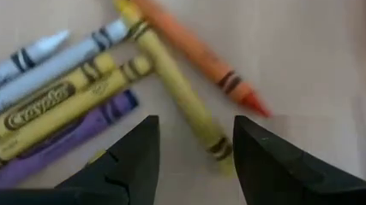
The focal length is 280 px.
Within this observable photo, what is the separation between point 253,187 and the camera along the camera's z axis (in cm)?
8.8

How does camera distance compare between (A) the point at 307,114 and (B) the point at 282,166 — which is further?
(A) the point at 307,114

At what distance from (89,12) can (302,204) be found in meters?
0.11

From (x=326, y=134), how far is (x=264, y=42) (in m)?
0.05

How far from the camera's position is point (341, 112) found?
4.87 inches

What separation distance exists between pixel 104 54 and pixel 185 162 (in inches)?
2.16

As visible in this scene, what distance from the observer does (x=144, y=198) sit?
76 millimetres

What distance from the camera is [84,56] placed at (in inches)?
4.47

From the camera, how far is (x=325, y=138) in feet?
0.40

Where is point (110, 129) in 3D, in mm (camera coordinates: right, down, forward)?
(-29, 11, 113)

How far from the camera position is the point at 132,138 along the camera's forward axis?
8.3 centimetres

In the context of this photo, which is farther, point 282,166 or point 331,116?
point 331,116

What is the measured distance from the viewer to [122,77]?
0.11 m

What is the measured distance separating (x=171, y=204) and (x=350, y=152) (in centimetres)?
7.8

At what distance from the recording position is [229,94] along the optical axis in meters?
0.12

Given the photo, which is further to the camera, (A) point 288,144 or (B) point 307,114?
(B) point 307,114

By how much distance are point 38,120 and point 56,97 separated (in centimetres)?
1.1

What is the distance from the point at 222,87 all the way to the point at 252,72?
0.67 inches

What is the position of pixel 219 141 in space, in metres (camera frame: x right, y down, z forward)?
(0.014, 0.015, 0.111)

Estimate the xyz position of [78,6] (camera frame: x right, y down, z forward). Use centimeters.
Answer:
(-4.8, -4.4, 12.3)

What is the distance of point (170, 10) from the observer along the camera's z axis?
127mm
